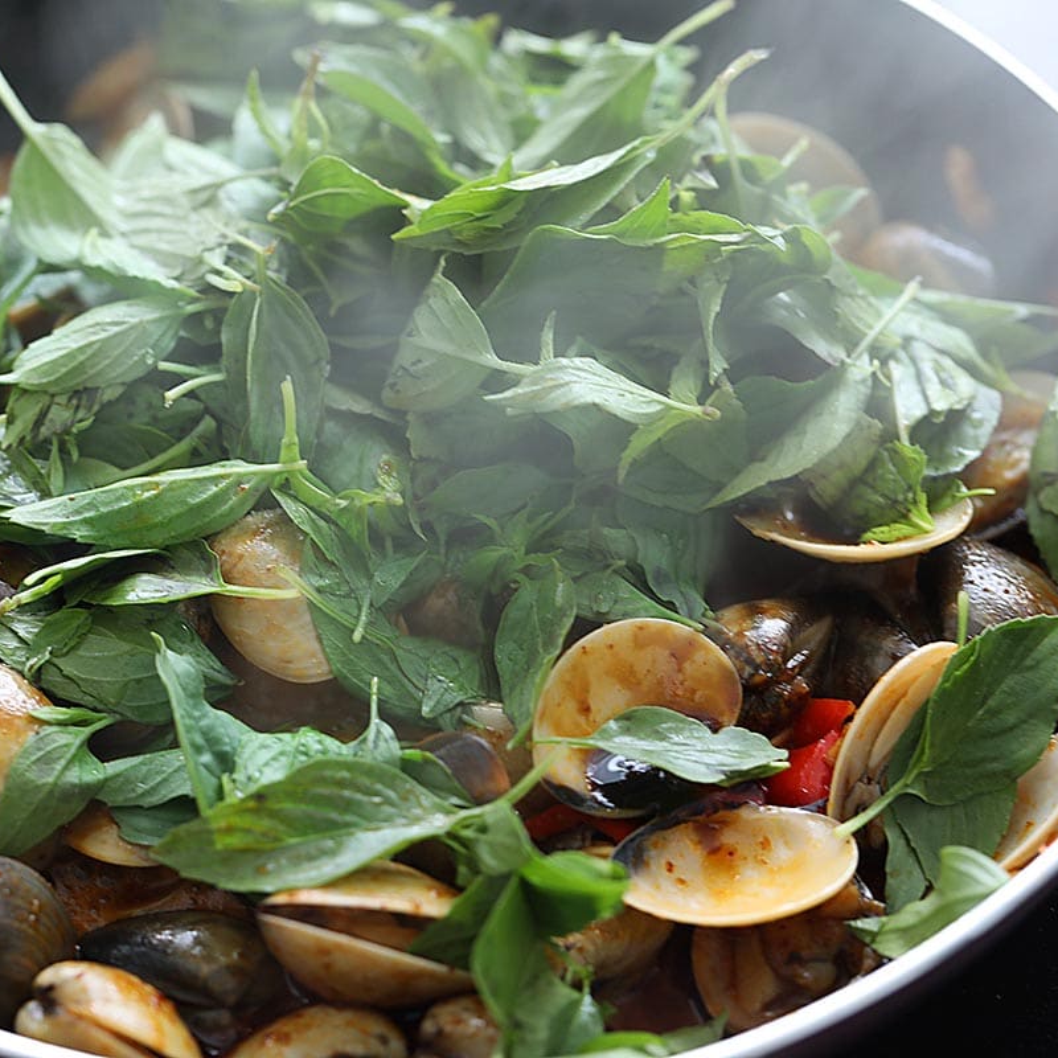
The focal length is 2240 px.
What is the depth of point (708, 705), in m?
0.479
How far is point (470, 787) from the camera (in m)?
0.456
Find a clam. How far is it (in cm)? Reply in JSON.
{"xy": [735, 865], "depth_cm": 45.9}
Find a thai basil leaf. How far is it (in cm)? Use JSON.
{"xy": [308, 827], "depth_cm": 43.3}
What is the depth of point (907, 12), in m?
0.622
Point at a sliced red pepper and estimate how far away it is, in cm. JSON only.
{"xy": [573, 820], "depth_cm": 48.2}
